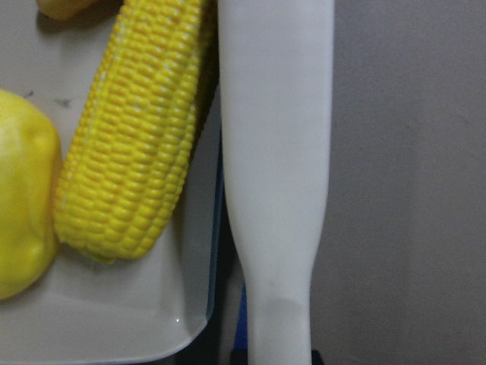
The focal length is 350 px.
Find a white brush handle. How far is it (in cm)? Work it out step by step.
Pixel: (276, 152)
Edge pixels: (225, 182), (328, 182)
Size in the image = 328 - 225 = 103 px
Actual size ≈ 3.7 cm
Depth = focal length × actual size / size in the image = 350 × 3.7 / 103 = 12.6 cm
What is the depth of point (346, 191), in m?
0.198
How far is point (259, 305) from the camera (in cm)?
12.7
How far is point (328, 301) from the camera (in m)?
0.206
